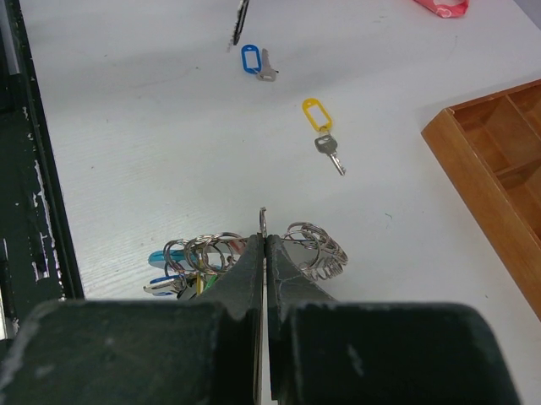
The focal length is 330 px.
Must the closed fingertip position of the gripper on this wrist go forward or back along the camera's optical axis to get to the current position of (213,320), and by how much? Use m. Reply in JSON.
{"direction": "back", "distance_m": 0.116}

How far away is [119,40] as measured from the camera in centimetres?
40.0

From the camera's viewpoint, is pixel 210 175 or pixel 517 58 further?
pixel 517 58

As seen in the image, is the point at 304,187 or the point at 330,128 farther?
the point at 330,128

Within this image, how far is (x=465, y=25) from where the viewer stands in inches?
19.16

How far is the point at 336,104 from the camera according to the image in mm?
402

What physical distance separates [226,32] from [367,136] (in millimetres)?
225

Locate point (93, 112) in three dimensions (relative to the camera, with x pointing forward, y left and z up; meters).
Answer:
(0.360, 0.194, 0.100)

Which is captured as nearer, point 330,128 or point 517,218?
point 517,218

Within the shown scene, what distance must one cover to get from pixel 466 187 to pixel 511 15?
34.9cm

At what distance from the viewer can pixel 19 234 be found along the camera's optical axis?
11.85 inches

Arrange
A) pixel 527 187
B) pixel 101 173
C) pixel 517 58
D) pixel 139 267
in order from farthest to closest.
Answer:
pixel 517 58 > pixel 527 187 > pixel 101 173 > pixel 139 267

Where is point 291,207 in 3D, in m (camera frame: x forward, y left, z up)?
(0.344, -0.022, -0.005)

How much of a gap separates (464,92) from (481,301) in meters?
0.27

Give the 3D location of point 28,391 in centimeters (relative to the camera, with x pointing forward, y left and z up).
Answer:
(2.9, 2.1, -1.7)

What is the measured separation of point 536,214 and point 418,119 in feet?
0.56

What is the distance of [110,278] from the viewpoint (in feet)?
0.98

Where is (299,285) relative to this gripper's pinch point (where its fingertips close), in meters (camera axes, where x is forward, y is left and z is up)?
(-0.061, -0.010, -0.005)

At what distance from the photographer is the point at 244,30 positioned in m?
0.43

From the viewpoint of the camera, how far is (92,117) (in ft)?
1.17

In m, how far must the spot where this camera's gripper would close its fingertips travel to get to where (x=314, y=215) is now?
0.20

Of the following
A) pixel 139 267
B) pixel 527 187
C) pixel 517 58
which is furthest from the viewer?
pixel 517 58

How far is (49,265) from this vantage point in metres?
0.29

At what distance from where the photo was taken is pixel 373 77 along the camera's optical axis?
426mm

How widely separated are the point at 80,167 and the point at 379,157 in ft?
1.06

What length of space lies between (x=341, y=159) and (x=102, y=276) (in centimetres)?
27.1

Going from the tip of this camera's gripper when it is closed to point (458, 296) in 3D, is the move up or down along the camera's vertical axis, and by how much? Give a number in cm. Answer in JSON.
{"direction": "down", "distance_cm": 7.7}
